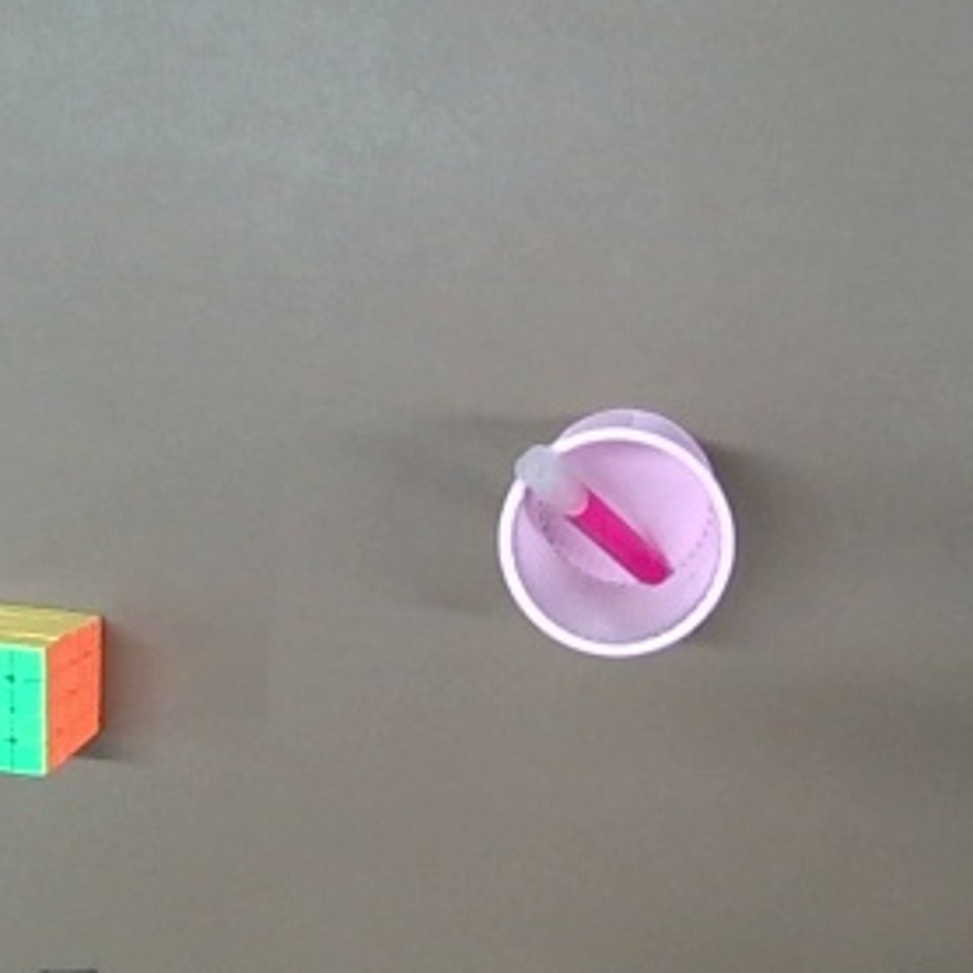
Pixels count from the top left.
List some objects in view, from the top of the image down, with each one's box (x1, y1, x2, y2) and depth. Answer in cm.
- pink cup: [497, 410, 735, 658], 59.2 cm
- pink marker: [514, 444, 672, 584], 50.7 cm

